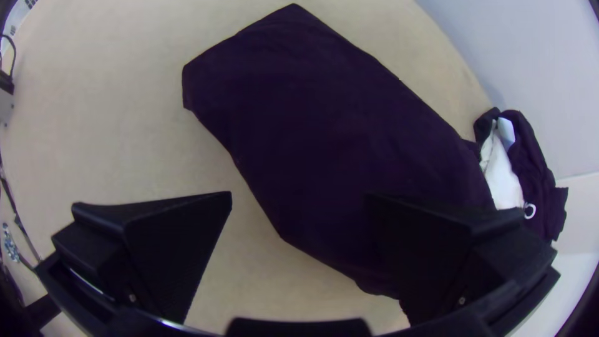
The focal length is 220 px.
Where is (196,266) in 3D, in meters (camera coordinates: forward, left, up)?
(0.069, 0.042, -0.050)

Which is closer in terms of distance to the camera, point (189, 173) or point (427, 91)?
point (189, 173)

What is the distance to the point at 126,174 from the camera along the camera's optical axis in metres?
0.153

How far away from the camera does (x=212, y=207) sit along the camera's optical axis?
84 millimetres

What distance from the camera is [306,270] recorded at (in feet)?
0.612

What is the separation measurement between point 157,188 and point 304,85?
0.157 m

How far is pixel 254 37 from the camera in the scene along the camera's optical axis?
0.178 metres

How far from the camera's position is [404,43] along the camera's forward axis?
0.274 metres

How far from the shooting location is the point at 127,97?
0.161 metres

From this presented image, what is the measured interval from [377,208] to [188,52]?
0.217 metres

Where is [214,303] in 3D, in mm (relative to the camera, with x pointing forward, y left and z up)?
(155, 85, -159)

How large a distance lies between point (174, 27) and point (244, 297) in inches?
11.57

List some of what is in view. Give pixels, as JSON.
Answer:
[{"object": "dark cloth", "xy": [324, 113]}]

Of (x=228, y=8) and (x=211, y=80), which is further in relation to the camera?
(x=228, y=8)

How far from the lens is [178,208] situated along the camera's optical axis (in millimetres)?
62

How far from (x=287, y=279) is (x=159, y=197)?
0.144 m

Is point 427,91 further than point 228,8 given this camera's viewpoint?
Yes

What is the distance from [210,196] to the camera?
86 millimetres
